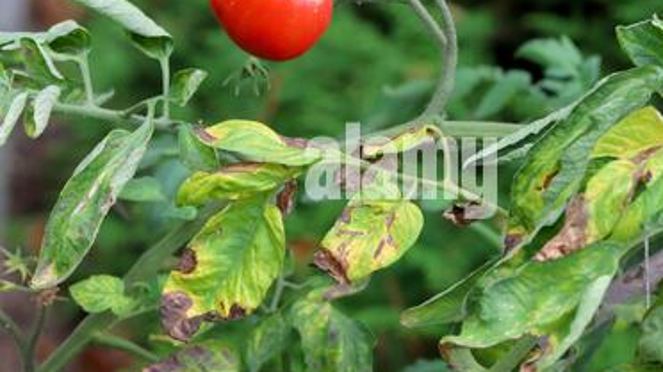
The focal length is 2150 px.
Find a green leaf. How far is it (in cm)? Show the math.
Pixel: (535, 296)
Edges: (444, 342), (621, 253)
Span in the image = √((621 − 444)² + (342 − 253)²) = 198 px
Actual span ≈ 8.9 cm
Distance from the camera = focal length × actual span ÷ span in the image = 2150 × 8.9 ÷ 198 = 96.6 cm
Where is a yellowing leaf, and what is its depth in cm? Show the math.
Pixel: (225, 267)
Edges: (168, 333), (277, 209)
Span in the image = √((277 − 168)² + (333 − 209)²) = 165 px
Actual span ≈ 7.9 cm
Distance from the camera = focal length × actual span ÷ span in the image = 2150 × 7.9 ÷ 165 = 102.9 cm
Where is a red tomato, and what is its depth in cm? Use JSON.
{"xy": [270, 2], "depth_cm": 116.4}
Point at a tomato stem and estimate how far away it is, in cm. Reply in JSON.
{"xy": [423, 13], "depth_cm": 111.0}
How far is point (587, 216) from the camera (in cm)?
95.1
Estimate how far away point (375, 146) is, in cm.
102.3
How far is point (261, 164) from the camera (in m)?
1.006
